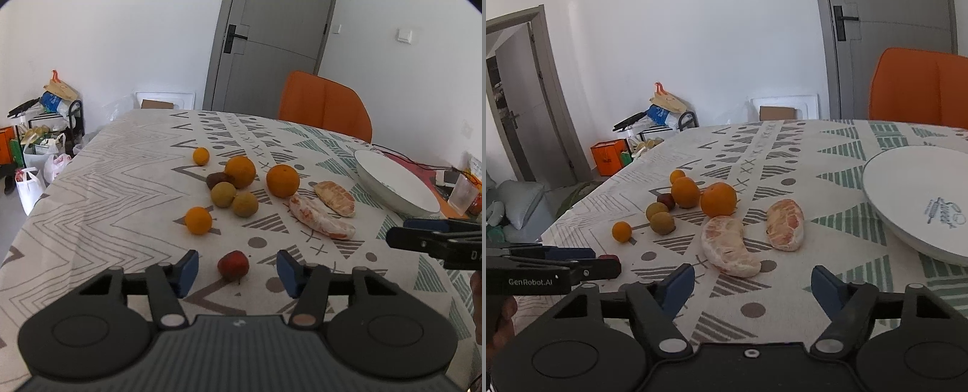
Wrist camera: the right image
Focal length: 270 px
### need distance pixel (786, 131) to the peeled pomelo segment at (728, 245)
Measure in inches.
About 13.1 in, straight-line.

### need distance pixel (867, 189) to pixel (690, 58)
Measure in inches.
About 74.8 in, straight-line.

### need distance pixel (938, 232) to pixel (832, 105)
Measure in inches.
About 62.5 in, straight-line.

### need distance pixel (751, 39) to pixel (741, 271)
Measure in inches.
About 68.5 in, straight-line.

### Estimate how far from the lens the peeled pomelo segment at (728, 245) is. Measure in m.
Roughly 0.239 m.

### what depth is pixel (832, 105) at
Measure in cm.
About 157.1 cm.

